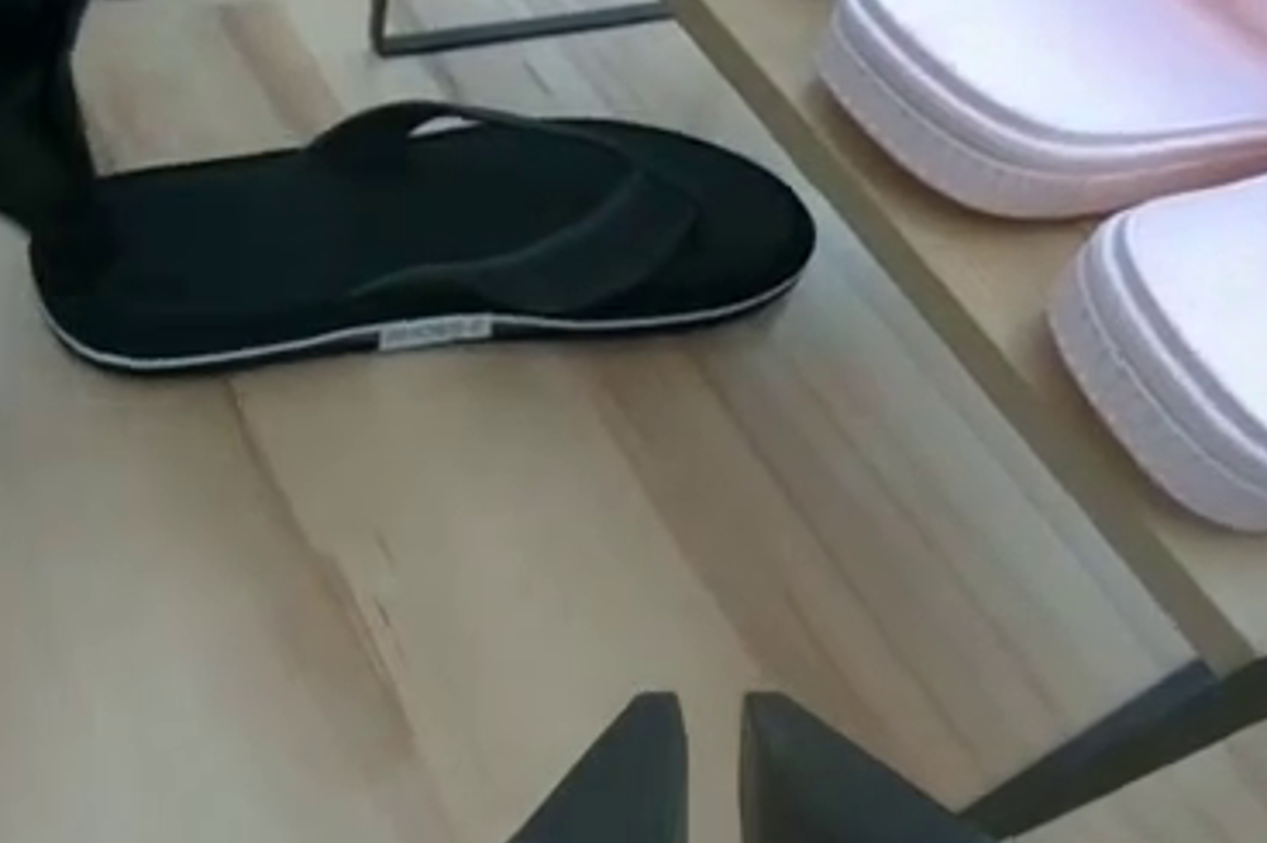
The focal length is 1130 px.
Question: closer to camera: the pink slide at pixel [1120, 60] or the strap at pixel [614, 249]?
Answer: That's the pink slide.

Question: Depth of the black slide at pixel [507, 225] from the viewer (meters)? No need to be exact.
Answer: I'd estimate 0.42 m.

